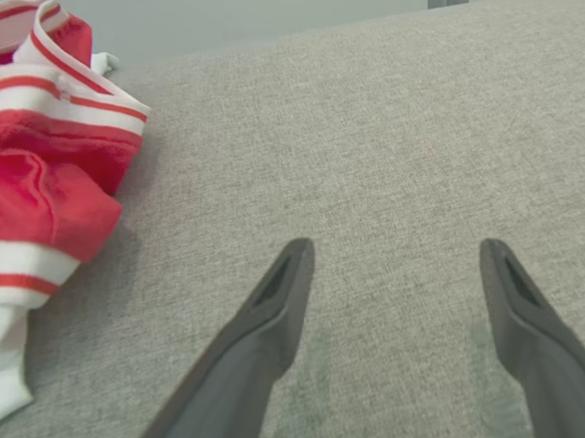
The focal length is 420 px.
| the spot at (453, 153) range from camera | 16 cm |
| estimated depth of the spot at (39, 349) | 14 cm |
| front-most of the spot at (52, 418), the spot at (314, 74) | The spot at (52, 418) |
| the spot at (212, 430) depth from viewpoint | 7 cm |
